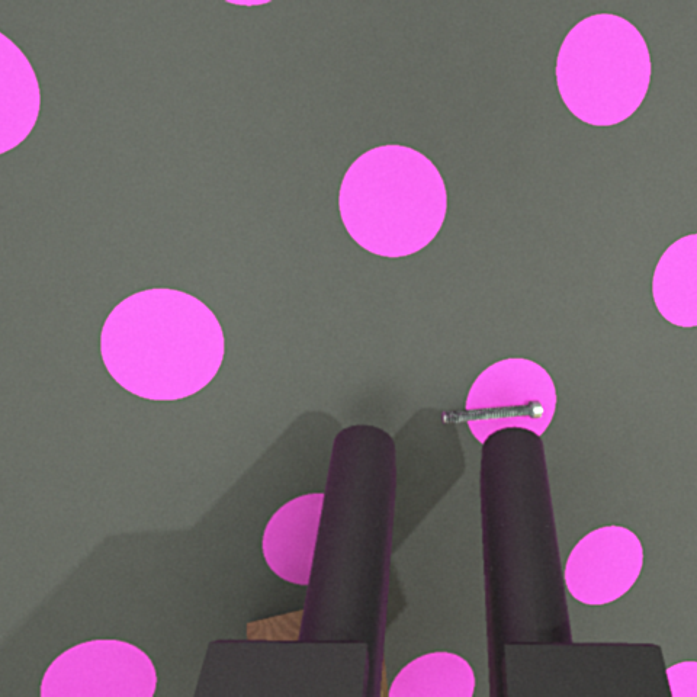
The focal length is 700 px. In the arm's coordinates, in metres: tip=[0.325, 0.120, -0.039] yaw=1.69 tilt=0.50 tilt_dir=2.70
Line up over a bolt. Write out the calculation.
Bolt: at (494, 413)
Going straight down, the gripper lands at: (413, 428)
Error right in the image ≈ 0.020 m
Error up in the image ≈ 0.004 m
Image right, in the arm's axes = (cos(yaw), sin(yaw)) = (cos(1.69), sin(1.69)) = (-0.119, 0.993)
Image up, in the arm's axes = (-sin(yaw), cos(yaw)) = (-0.993, -0.119)
Move = error right × image right + error up × image up = 0.020 × (-0.119, 0.993) + 0.004 × (-0.993, -0.119) = (-0.006, 0.019) m
New position = tip + move = (0.325, 0.120) + (-0.006, 0.019) = (0.319, 0.139) m
Length of the move = √((-0.006)² + 0.019²) = 0.01992 m
Lined up before the move (within 0.02 m)? 0.01992 < 0.02, so yes
